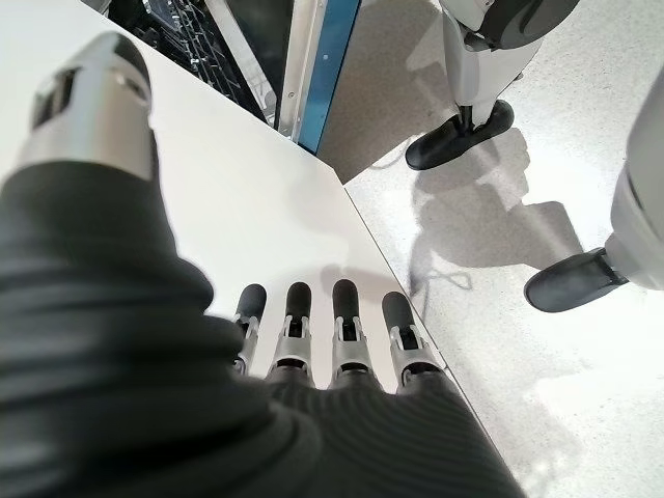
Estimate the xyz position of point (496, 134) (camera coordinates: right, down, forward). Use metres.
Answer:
(0.325, -0.167, 0.571)

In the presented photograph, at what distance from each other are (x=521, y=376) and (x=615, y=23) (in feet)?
1.880

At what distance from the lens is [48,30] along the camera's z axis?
0.724ft

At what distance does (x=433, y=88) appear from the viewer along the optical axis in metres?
0.642

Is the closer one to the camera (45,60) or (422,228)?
(45,60)

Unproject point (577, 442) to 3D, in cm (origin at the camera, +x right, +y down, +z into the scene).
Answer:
(37.1, 29.3, 45.6)

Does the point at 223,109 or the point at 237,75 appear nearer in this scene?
the point at 223,109

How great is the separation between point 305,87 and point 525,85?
1.292 feet

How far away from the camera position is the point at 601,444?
1.453 ft

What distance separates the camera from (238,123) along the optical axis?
39.2cm

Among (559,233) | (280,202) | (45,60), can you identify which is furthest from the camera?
(559,233)

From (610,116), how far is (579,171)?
0.093 meters

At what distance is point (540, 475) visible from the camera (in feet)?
1.542

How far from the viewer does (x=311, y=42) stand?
0.405 m

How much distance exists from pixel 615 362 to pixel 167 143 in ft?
2.021

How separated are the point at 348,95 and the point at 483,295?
0.499 metres

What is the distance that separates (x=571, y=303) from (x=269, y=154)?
1.592ft

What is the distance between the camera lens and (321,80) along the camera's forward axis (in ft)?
1.488

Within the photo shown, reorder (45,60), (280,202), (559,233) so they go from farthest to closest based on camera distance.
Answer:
1. (559,233)
2. (280,202)
3. (45,60)

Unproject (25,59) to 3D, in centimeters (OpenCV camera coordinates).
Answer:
(-16.3, -9.8, 19.0)

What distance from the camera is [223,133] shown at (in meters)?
0.347

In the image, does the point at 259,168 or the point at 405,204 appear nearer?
the point at 259,168

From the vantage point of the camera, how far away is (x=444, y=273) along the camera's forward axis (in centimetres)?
57.9
